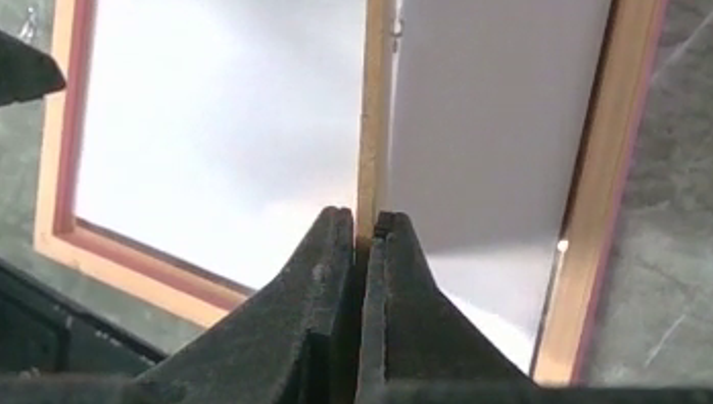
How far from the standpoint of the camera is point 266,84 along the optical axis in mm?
474

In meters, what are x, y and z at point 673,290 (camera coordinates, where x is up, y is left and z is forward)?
(-0.039, -0.140, 0.388)

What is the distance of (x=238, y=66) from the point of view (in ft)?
1.577

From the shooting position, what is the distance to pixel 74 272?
0.574 m

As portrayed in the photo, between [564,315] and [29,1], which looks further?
[29,1]

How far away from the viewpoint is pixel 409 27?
1.402 feet

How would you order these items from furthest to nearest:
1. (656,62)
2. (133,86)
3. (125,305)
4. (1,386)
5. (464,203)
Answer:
(125,305)
(133,86)
(464,203)
(656,62)
(1,386)

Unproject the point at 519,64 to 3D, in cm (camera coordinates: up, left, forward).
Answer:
(6.4, -7.6, 40.3)

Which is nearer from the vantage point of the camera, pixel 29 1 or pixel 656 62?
pixel 656 62

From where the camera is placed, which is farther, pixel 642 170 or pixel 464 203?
pixel 464 203

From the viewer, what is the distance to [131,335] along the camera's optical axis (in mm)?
564

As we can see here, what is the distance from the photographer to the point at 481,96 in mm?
415

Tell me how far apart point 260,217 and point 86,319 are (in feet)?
0.521

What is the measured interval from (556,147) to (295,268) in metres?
0.307

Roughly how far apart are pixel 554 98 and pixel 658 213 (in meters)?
0.068

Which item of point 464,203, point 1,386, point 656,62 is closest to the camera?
point 1,386

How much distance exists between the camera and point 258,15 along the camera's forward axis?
46.8 centimetres

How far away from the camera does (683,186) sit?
37.7 centimetres

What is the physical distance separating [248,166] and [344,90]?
0.248 ft

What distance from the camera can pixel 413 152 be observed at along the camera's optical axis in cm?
43.9

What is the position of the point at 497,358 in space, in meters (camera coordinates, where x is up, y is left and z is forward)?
(-0.015, -0.014, 0.086)

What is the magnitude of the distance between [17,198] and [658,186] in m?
0.411

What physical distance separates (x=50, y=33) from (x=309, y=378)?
0.520 m
